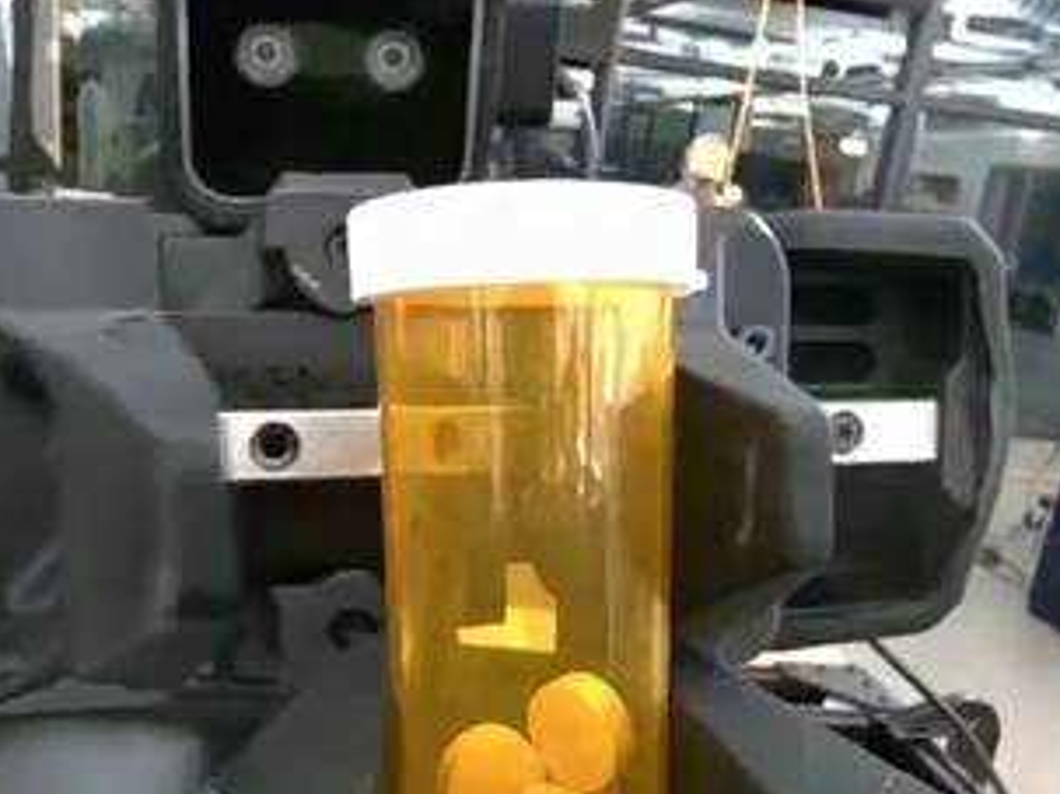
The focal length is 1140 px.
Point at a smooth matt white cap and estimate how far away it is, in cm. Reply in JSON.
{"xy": [526, 246], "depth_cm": 8.4}
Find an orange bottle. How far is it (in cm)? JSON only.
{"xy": [526, 669], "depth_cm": 8.7}
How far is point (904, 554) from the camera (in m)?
0.167
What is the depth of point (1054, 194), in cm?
474.0
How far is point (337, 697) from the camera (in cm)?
8.9
